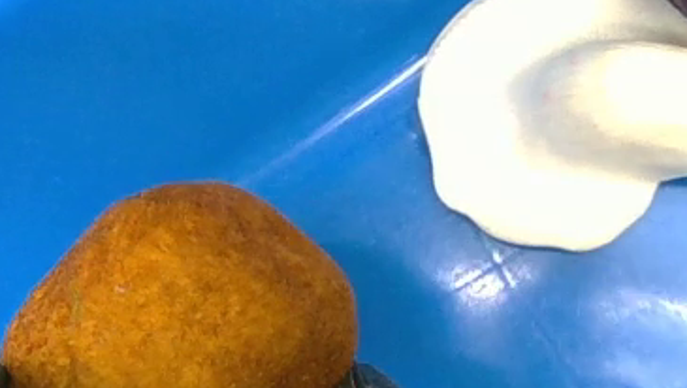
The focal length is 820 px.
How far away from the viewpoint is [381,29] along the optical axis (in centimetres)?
23.8

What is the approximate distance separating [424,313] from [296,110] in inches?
2.81

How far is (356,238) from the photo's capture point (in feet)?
0.82

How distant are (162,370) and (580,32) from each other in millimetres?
155

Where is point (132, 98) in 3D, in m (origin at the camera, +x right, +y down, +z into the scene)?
(-0.053, -0.024, 0.201)

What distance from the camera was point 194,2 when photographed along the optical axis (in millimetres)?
183

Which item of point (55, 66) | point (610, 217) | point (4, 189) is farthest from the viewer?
point (610, 217)

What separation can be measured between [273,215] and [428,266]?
0.367ft

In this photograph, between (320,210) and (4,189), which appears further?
(320,210)

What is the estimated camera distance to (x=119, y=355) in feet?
0.40

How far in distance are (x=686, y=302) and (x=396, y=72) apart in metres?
0.10

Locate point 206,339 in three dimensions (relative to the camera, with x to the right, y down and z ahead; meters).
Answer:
(-0.021, 0.022, 0.121)

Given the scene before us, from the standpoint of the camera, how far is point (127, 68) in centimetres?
18.9

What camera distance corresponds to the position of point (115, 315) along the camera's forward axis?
12.3cm

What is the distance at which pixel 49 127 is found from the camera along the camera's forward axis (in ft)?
0.63

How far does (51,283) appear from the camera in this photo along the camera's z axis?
0.436 ft

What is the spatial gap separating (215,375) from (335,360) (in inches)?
0.86

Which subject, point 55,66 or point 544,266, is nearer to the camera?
point 55,66

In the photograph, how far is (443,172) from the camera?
0.24 metres

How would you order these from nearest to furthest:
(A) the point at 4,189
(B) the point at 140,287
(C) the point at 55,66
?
(B) the point at 140,287 < (C) the point at 55,66 < (A) the point at 4,189

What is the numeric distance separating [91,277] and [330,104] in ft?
0.45

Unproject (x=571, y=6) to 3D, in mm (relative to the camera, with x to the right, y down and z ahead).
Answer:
(58, -48, 231)
